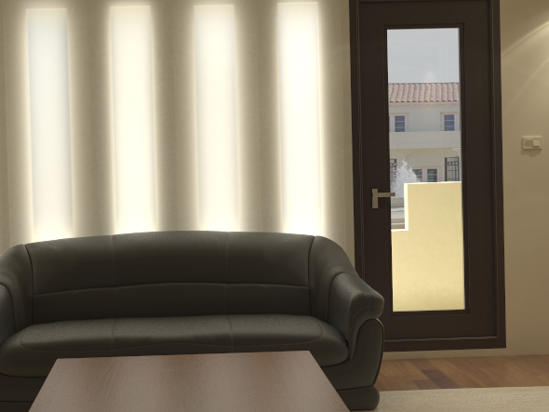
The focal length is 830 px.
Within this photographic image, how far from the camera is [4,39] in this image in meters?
5.19

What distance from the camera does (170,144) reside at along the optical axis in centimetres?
538

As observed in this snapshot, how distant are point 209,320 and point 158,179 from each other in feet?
3.71

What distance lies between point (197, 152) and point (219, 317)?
119cm

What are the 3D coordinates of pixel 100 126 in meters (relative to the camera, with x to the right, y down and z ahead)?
(-1.14, -0.52, 5.32)

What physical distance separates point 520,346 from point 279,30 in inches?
105

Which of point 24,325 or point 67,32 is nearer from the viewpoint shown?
point 24,325

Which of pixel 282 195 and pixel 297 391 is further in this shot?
pixel 282 195

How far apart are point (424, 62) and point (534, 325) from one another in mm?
1917

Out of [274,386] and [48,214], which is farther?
[48,214]

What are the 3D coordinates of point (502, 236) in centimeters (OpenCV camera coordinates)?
(152, 20, 572)

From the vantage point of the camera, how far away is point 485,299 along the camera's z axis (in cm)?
576

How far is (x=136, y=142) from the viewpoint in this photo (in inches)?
211

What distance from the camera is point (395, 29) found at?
18.3 ft

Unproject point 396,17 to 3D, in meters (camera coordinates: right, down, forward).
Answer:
(0.81, -1.26, 5.55)

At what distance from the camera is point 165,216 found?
541cm

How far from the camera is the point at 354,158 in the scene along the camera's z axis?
18.2 feet

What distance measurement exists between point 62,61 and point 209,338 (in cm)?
210

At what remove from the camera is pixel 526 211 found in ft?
18.8

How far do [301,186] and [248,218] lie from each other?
40 cm

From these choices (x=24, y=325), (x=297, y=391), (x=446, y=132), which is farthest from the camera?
(x=446, y=132)

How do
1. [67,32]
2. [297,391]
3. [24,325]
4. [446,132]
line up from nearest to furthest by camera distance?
1. [297,391]
2. [24,325]
3. [67,32]
4. [446,132]

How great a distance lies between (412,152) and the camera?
566cm
